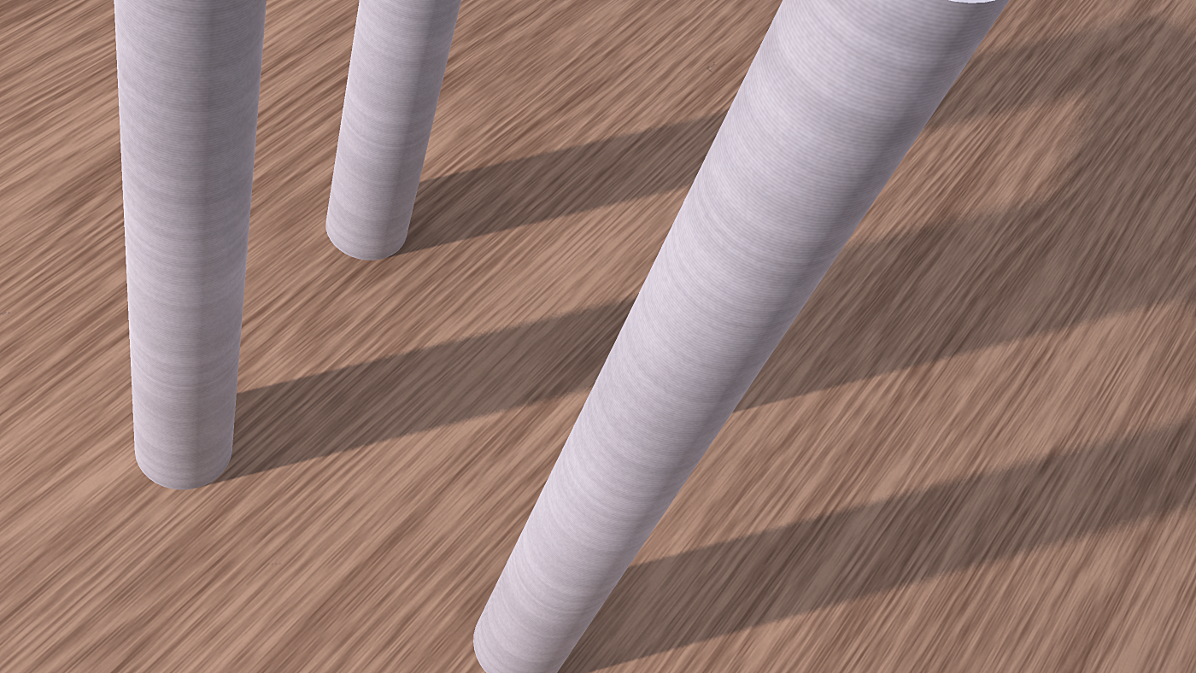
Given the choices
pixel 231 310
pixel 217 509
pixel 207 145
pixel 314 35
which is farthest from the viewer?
pixel 314 35

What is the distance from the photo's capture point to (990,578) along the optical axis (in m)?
0.42

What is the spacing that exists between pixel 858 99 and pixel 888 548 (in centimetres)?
26.3

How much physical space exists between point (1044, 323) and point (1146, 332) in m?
0.04

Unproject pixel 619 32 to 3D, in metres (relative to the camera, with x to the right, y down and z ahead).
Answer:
(0.008, -0.116, 0.510)

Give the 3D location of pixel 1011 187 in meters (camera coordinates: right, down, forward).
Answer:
(0.160, -0.058, 0.519)

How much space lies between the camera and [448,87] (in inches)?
18.56

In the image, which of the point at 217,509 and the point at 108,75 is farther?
the point at 108,75

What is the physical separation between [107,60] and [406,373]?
0.15m

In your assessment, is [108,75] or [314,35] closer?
[108,75]

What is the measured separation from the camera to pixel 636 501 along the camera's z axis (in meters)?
0.27

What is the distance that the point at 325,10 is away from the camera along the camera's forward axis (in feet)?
1.56

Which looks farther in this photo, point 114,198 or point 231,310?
point 114,198

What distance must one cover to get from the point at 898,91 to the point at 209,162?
0.14m

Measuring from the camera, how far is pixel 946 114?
53.3 cm

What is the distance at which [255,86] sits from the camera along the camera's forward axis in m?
0.25

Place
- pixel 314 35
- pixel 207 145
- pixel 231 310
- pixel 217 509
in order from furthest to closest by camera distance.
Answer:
pixel 314 35 → pixel 217 509 → pixel 231 310 → pixel 207 145

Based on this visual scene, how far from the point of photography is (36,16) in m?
0.44

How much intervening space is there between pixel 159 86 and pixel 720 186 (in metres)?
0.11

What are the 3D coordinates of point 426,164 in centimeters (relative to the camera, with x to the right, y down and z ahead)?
(-5.7, -5.8, 45.0)

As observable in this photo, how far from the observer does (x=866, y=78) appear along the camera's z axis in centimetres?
17.2

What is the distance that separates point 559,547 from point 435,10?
0.460ft

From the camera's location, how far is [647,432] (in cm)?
24.7
